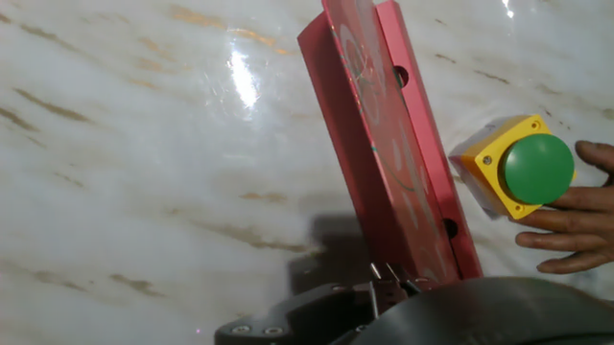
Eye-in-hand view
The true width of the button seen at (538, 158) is 6.0 centimetres.
